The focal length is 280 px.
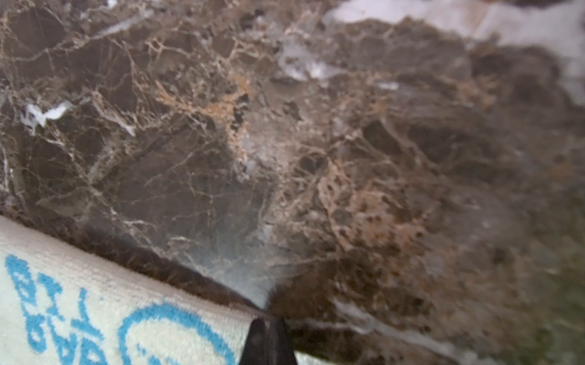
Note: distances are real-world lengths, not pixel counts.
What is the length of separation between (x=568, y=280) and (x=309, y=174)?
6.8 centimetres

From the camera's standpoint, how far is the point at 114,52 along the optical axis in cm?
9.9

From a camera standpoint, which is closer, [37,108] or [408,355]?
[408,355]

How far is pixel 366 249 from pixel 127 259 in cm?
9.4

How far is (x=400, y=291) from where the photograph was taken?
87 mm

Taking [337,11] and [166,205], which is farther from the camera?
[166,205]

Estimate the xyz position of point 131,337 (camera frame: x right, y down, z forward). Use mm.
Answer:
(-62, 56, 105)

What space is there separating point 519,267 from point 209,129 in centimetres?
9.5

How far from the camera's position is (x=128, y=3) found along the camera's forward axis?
0.310 ft

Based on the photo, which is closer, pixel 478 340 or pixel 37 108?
pixel 478 340

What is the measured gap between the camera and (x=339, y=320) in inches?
3.66

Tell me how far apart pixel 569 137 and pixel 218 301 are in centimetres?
11.0

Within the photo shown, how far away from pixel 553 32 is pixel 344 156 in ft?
0.17

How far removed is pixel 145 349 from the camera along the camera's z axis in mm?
105

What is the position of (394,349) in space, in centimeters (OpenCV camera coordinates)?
(3.0, 4.7, 9.0)

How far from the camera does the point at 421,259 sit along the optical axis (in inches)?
3.31

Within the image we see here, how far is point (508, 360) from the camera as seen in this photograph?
0.08m

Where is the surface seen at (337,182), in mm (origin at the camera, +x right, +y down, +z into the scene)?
(13, 0, 87)

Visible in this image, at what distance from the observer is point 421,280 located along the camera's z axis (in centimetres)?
8.5

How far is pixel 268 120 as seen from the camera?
89mm

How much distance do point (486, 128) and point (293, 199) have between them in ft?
0.18
